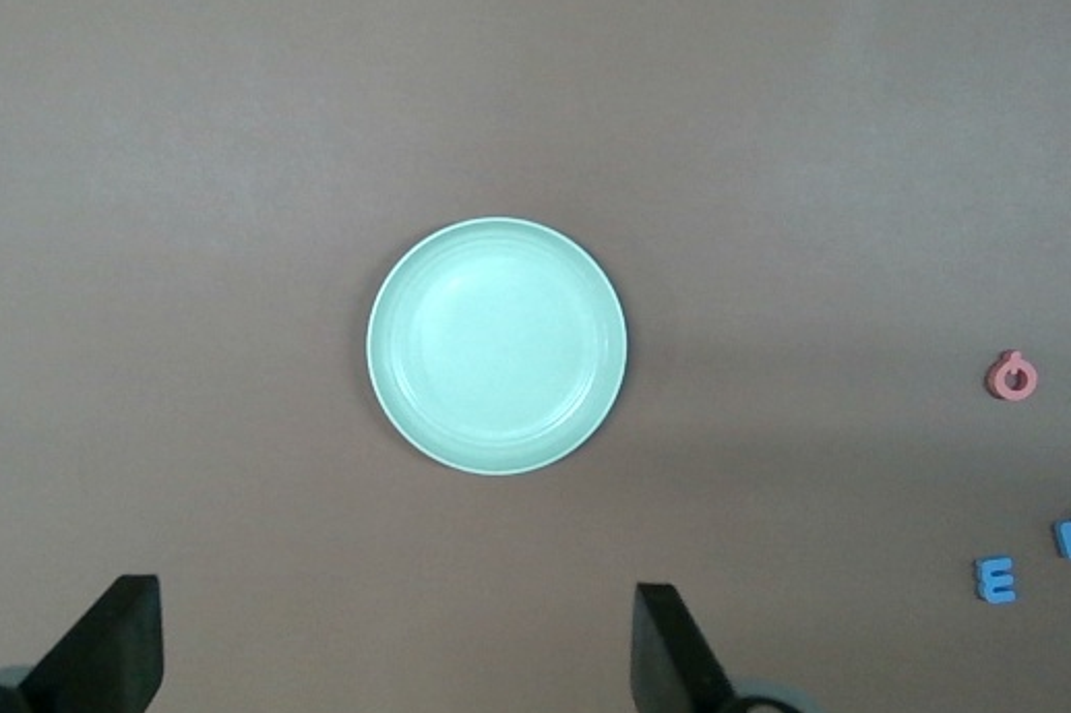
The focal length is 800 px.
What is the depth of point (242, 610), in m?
0.677
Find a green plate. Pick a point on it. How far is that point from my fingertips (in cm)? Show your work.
Where the fingertips would meet: at (398, 621), depth ~ 16.4 cm
Green plate: at (495, 321), depth ~ 63.8 cm
Ahead = object depth - fingertip depth = 63.8 - 16.4 = 47.4 cm
Right of the fingertips ~ 4.7 cm
Down from the fingertips ~ -6.0 cm
Straight-line distance = sqrt(ahead**2 + right**2 + down**2) = sqrt(47.4**2 + 4.7**2 + (-6.0)**2) = 48.0 cm
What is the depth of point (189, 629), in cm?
68.0
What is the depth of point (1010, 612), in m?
0.654
